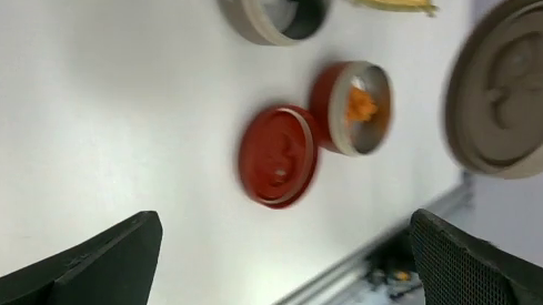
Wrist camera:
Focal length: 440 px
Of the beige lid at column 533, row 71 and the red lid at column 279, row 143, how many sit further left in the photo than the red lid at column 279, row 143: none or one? none
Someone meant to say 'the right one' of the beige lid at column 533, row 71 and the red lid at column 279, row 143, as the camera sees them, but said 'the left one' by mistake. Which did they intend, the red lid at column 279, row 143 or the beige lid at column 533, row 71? the beige lid
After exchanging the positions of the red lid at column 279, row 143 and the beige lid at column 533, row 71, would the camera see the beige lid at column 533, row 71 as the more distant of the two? yes
